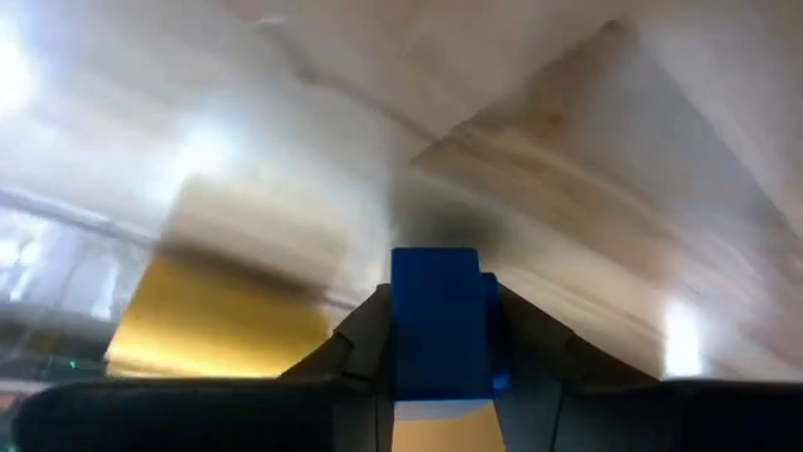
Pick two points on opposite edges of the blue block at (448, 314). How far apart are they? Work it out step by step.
Real size ≈ 3.0 cm
Opposite edges: (446, 247), (452, 399)
Apparent size = sqrt((452 - 446)^2 + (399 - 247)^2) = 152 px
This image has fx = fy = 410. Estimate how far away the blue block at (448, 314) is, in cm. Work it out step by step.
Distance = focal length * real size / apparent size = 410 * 3.0 / 152 = 8.1 cm
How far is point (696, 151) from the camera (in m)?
0.062
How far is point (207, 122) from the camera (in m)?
0.065
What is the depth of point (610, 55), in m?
0.049
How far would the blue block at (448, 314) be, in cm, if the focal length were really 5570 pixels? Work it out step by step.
Distance = focal length * real size / apparent size = 5570 * 3.0 / 152 = 109.9 cm
